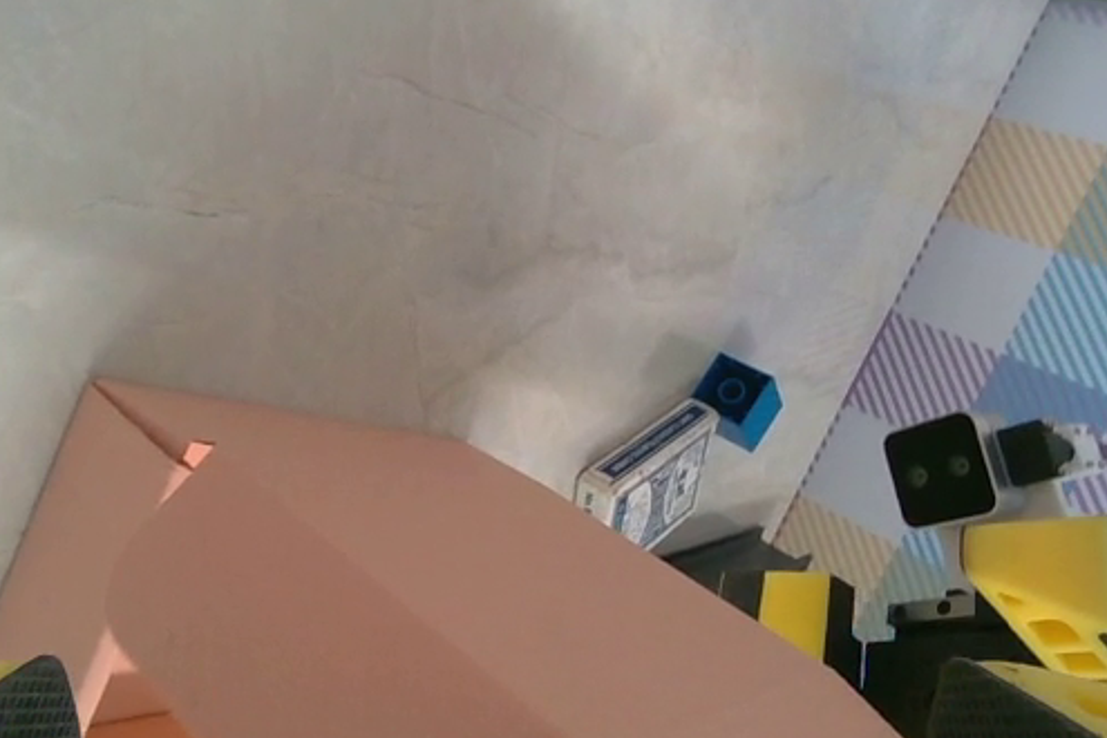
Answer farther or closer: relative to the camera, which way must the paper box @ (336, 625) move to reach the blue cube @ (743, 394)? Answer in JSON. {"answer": "farther"}
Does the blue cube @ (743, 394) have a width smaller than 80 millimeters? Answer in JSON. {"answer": true}
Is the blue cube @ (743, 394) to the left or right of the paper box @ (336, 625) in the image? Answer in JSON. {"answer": "right"}
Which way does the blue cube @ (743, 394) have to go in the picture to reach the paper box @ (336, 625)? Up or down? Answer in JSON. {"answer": "down"}
